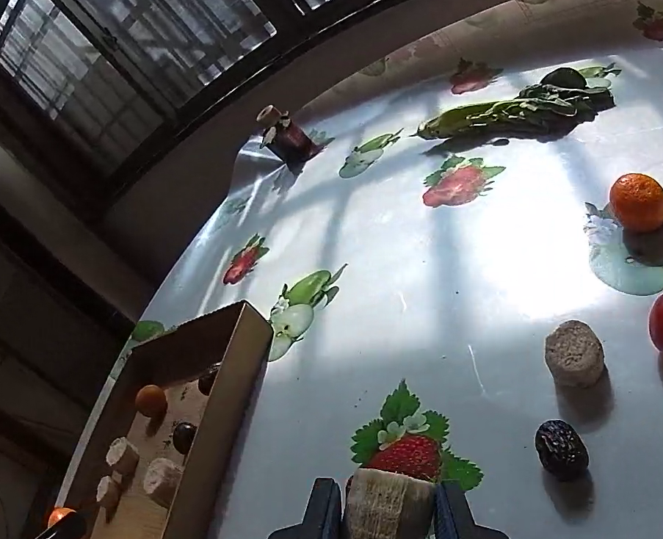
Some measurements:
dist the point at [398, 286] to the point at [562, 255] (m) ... 0.114
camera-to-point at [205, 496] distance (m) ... 0.260
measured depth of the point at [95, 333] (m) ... 1.927
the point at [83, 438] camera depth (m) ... 0.432
